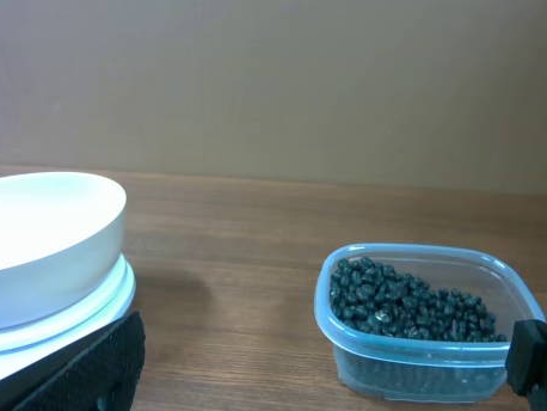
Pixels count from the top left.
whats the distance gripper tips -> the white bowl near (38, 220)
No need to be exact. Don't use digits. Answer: Thirty-nine centimetres.
